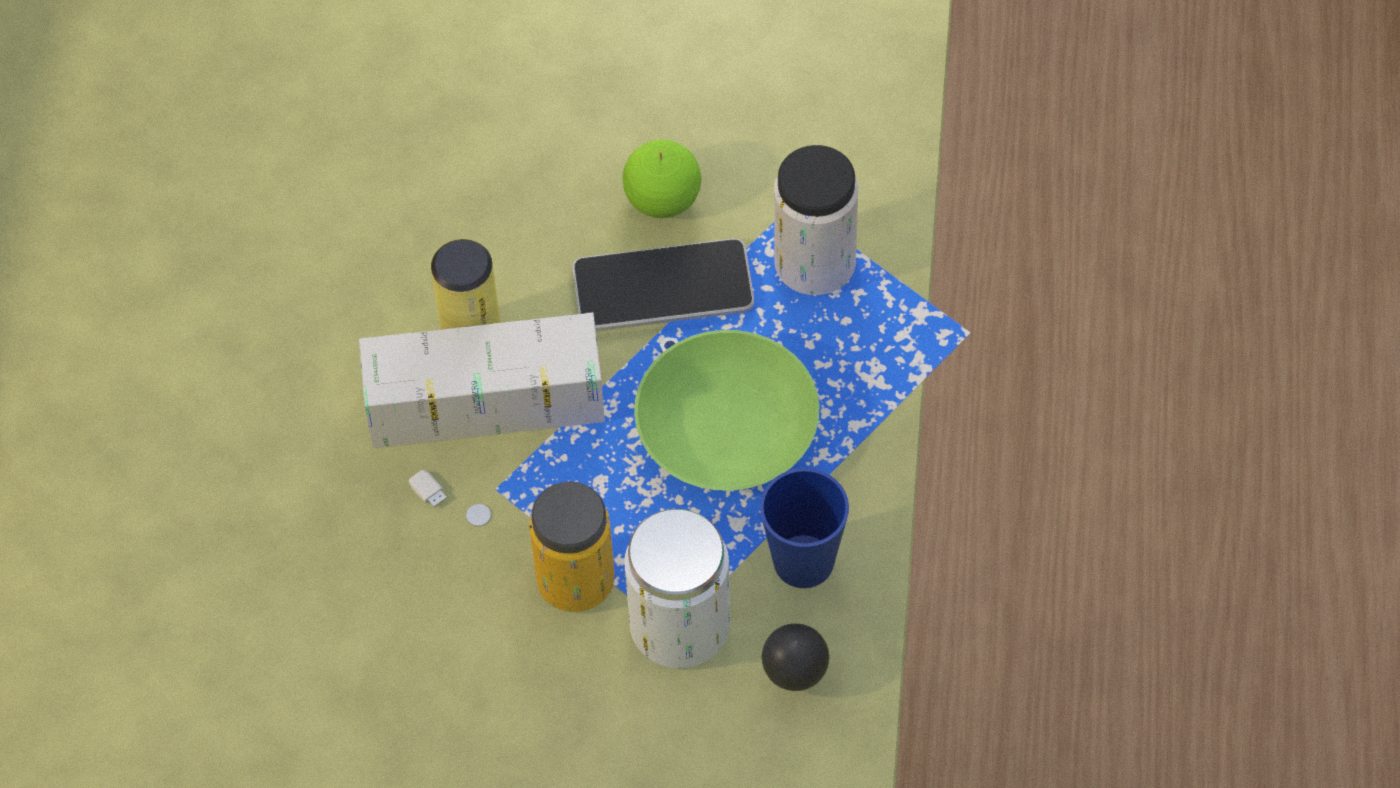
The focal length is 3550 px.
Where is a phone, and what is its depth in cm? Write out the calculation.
Pixel: (664, 284)
Endpoints: (576, 295), (749, 274)
Size in pixels = sqrt((749 - 576)^2 + (295 - 274)^2) = 174 px
True size: about 15.6 cm
Distance from the camera = focal length * true size / size in pixels = 3550 * 15.6 / 174 = 318.3 cm
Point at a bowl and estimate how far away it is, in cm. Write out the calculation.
Pixel: (726, 410)
Endpoints: (634, 410), (818, 410)
Size in pixels = 818 - 634 = 184 px
True size: about 16.0 cm
Distance from the camera = focal length * true size / size in pixels = 3550 * 16.0 / 184 = 308.7 cm
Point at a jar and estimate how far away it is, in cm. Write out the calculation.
Pixel: (572, 547)
Endpoints: (532, 551), (611, 541)
Size in pixels = sqrt((611 - 532)^2 + (551 - 541)^2) = 80 px
True size: about 6.6 cm
Distance from the camera = focal length * true size / size in pixels = 3550 * 6.6 / 80 = 292.9 cm
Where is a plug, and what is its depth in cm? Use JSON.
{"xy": [427, 488], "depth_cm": 307.5}
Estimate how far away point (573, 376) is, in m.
3.05
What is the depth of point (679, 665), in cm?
298.2
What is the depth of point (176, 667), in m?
3.00
